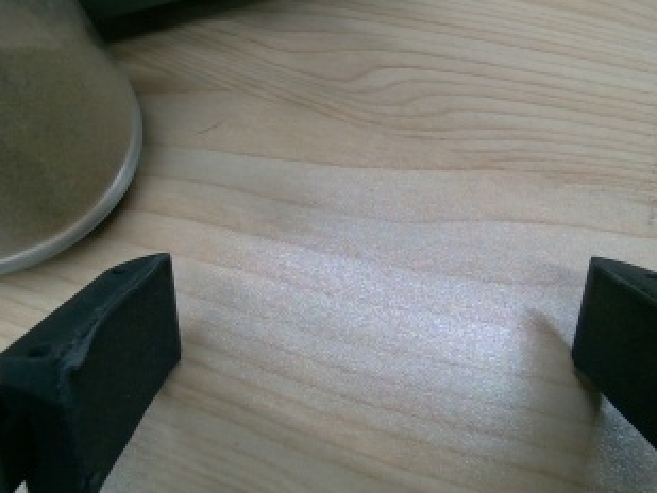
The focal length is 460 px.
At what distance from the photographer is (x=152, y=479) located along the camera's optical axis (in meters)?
0.112

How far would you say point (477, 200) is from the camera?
0.136 metres

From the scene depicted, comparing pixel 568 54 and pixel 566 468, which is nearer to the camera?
pixel 566 468

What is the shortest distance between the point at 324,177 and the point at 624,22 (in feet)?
0.379

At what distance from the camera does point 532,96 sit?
0.147 meters

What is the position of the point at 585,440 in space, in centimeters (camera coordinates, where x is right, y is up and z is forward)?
(6.2, -4.7, 11.0)

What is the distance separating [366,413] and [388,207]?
58mm

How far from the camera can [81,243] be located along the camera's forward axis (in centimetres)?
13.4

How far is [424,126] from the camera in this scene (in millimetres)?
146

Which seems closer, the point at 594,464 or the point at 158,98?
the point at 594,464

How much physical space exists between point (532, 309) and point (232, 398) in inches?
3.24

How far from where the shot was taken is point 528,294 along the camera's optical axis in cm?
12.4

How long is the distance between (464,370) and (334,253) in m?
0.047

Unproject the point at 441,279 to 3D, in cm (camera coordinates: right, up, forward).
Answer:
(3.1, -0.9, 12.8)

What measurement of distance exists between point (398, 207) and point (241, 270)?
50mm

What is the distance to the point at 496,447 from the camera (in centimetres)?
11.1

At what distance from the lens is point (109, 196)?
0.425 ft

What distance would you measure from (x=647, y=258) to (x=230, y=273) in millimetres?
116

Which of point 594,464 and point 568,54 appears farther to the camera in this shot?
point 568,54

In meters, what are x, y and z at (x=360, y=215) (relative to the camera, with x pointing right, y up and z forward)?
(0.010, 0.009, 0.137)

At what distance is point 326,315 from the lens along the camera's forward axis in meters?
0.126
